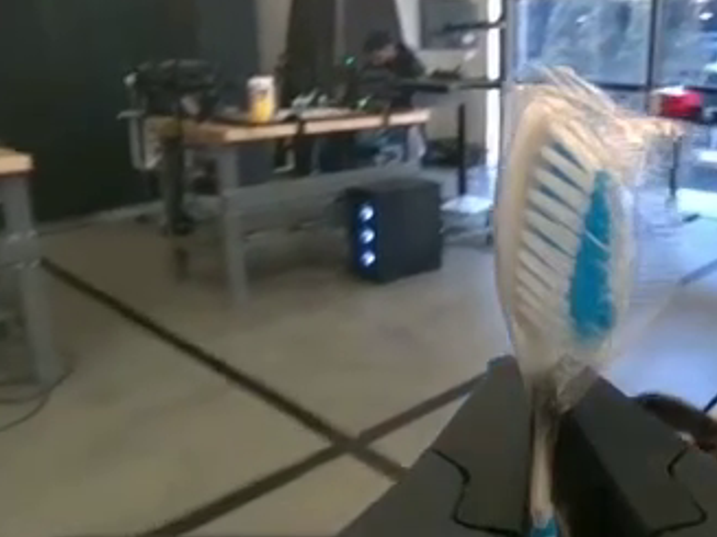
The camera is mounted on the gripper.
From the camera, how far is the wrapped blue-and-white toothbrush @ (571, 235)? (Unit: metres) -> Roughly 0.076 m from the viewpoint.
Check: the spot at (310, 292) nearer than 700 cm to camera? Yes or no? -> Yes
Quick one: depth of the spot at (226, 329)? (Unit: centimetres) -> Roughly 332.0 cm.
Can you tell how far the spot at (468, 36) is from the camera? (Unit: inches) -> The spot at (468, 36) sits about 167.7 in away.
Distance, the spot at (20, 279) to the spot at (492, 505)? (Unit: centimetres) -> They're about 303.5 cm apart.
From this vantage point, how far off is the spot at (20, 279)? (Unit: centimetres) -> It's about 283.5 cm away.
